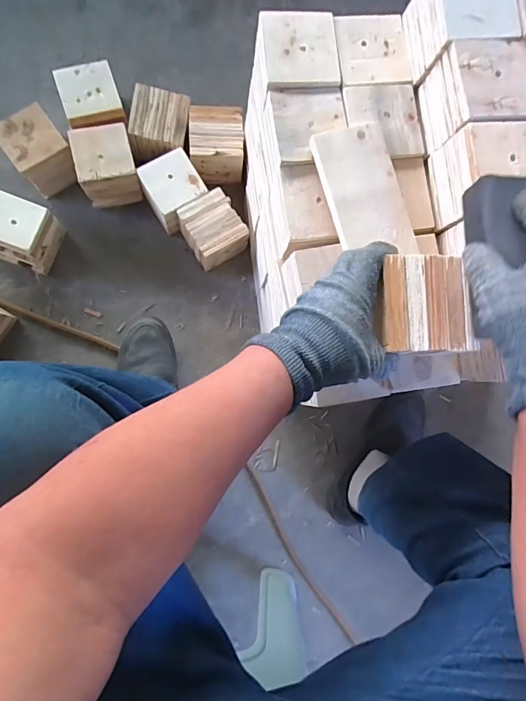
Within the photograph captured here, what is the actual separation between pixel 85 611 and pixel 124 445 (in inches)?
3.22

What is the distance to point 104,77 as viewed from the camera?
0.704 metres

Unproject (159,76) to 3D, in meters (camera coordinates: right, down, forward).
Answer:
(-0.209, -0.555, 0.833)

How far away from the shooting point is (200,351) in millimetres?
761

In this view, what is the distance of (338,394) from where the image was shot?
458 mm

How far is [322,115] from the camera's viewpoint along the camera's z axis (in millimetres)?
503

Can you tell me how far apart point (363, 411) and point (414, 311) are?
43.7cm

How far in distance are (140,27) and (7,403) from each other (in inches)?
35.61

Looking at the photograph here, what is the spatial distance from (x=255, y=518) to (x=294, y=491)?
87 mm

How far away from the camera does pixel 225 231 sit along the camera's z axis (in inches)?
27.49

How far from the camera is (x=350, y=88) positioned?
504mm

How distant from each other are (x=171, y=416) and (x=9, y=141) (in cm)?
67.0

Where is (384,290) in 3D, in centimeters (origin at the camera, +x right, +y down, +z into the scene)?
(11.3, -5.6, 38.3)

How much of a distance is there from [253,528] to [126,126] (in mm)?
745

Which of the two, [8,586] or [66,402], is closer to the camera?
[8,586]

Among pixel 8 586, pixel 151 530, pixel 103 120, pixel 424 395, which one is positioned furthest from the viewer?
pixel 424 395

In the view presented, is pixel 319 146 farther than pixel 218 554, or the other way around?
pixel 218 554

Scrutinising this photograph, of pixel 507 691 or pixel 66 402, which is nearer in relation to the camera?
pixel 66 402

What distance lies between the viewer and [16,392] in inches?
10.12

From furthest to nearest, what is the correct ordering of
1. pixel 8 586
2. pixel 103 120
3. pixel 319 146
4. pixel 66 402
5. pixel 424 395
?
1. pixel 424 395
2. pixel 103 120
3. pixel 319 146
4. pixel 66 402
5. pixel 8 586

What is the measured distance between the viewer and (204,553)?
0.718 m

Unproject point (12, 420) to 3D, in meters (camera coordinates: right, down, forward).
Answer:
(-0.149, 0.041, 0.244)

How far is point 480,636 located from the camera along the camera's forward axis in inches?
14.00
